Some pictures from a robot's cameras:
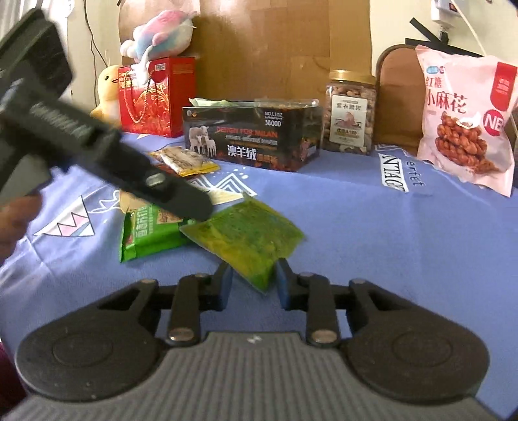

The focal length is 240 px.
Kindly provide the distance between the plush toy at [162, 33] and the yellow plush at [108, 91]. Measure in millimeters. 264 mm
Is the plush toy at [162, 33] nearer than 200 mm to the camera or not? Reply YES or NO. NO
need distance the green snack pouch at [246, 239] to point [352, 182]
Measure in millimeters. 184 mm
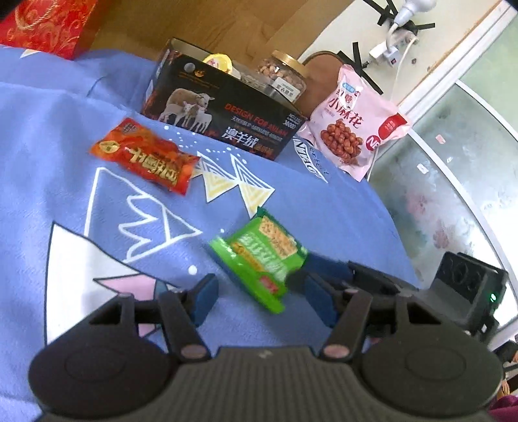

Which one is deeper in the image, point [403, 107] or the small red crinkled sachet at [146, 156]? point [403, 107]
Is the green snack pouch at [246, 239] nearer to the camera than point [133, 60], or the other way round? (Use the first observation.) the green snack pouch at [246, 239]
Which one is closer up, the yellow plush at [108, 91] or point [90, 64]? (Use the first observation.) the yellow plush at [108, 91]
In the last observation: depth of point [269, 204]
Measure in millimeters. 270 mm
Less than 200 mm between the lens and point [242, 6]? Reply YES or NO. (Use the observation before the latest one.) NO
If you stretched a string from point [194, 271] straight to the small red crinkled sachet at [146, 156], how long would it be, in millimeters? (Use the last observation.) 105 mm
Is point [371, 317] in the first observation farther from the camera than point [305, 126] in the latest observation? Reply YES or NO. NO
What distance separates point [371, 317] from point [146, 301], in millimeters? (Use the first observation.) 71 mm
